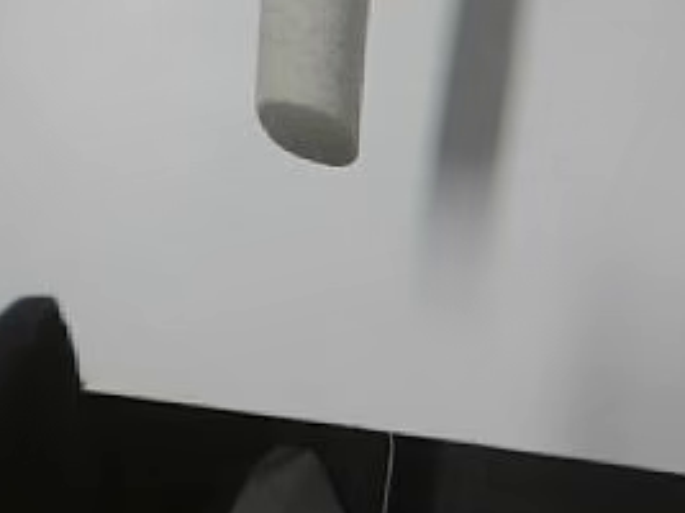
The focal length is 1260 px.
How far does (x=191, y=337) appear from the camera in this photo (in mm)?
348

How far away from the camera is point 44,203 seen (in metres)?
0.349

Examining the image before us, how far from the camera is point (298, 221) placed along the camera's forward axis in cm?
34.2

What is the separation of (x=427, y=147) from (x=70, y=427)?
0.224 m

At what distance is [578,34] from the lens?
0.328m

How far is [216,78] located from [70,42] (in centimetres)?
4.1

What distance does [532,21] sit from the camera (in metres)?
0.329

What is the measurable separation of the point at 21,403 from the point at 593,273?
0.246m

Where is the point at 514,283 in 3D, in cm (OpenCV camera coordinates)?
(4.6, 0.7, 33.7)

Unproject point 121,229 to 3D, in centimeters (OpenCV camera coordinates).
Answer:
(-6.0, -0.8, 34.7)

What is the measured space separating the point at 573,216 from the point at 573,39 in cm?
4.7

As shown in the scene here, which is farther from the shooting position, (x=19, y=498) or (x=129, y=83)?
(x=129, y=83)

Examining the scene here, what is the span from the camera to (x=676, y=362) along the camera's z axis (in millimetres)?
334

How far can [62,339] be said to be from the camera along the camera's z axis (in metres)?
0.118

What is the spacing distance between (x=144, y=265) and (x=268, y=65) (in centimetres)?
13.1

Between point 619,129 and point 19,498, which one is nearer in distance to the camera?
point 19,498

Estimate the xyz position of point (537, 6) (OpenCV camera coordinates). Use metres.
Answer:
(0.052, -0.067, 0.329)

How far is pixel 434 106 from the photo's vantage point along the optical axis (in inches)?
13.17

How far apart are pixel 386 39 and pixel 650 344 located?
0.108 meters

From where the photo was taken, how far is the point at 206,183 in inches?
13.53

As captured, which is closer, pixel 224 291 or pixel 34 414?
pixel 34 414
